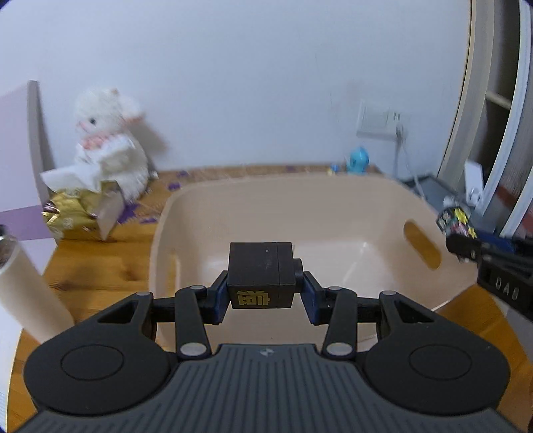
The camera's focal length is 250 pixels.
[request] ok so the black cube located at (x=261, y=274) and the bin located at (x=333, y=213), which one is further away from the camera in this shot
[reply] bin
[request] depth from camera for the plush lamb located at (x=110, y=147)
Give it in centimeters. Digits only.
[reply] 35.9
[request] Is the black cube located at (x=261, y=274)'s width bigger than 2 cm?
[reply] yep
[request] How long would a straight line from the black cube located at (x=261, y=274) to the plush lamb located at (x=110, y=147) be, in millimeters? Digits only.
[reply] 385
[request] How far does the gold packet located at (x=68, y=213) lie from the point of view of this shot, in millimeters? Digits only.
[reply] 318
